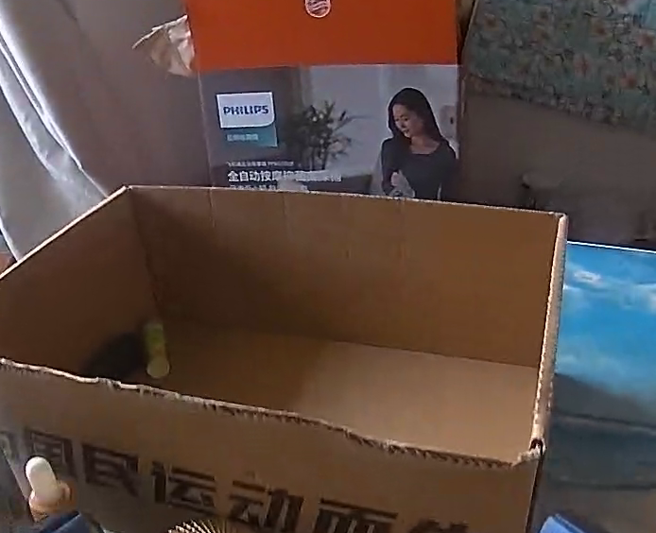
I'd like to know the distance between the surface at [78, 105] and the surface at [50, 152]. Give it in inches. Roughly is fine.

5 inches

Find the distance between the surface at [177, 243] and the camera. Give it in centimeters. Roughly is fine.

53 centimeters

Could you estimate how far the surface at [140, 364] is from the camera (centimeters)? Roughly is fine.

51 centimeters

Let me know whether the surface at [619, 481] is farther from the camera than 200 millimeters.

Yes

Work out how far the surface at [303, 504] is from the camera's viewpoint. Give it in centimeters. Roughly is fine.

29 centimeters

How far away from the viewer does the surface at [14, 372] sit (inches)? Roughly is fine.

13 inches

